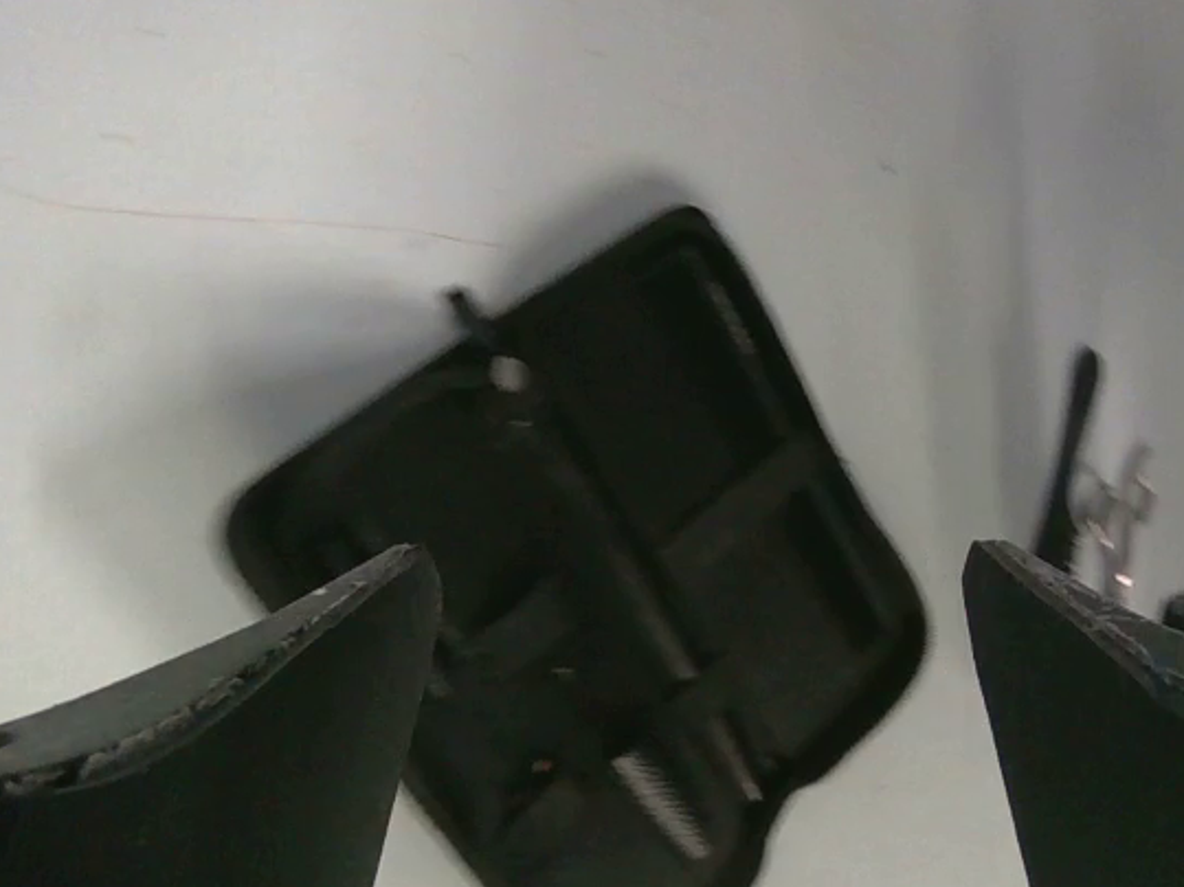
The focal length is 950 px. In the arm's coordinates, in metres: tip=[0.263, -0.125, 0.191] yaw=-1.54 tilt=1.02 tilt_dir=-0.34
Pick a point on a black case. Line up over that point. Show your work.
Black case: at (600, 462)
Spot straight below the gripper: (411, 530)
Error right in the image ≈ 0.064 m
Error up in the image ≈ 0.023 m
Image right, in the arm's axes = (cos(yaw), sin(yaw)) = (cos(-1.54), sin(-1.54)) = (0.031, -1.000)
Image up, in the arm's axes = (-sin(yaw), cos(yaw)) = (1.000, 0.031)
Move = error right × image right + error up × image up = 0.064 × (0.031, -1.000) + 0.023 × (1.000, 0.031) = (0.025, -0.063) m
Goal = tip + move = (0.263, -0.125) + (0.025, -0.063) = (0.288, -0.188) m
Length of the move = √(0.025² + (-0.063)²) = 0.068 m
Lined up before the move (within 0.02 m)? 0.068 ≥ 0.02, so no
